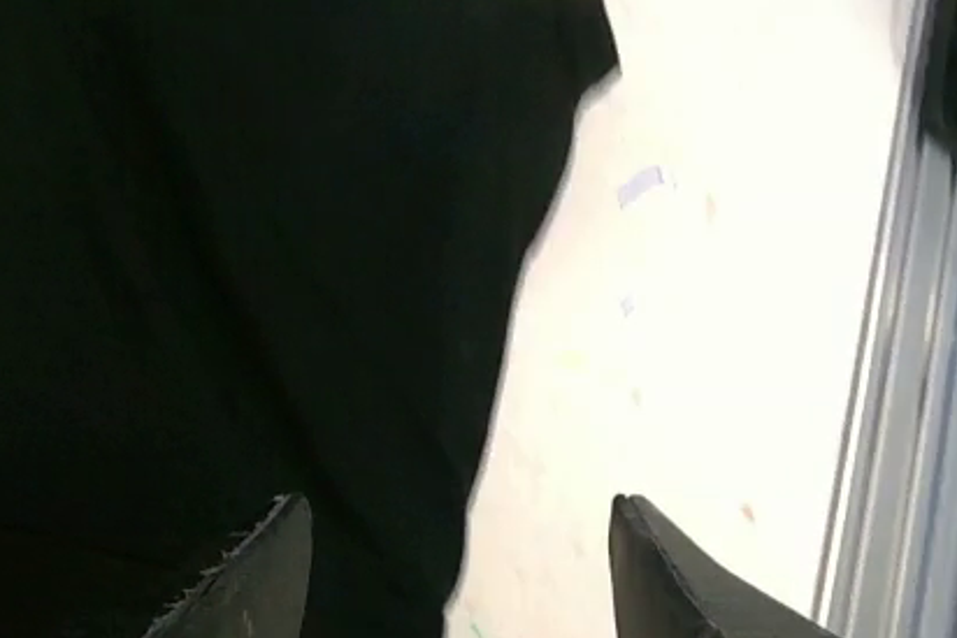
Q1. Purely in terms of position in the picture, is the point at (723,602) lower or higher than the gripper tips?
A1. Lower.

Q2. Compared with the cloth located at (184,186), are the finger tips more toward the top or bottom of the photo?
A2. Bottom.

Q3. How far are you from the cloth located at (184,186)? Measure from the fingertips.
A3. 0.124 m.

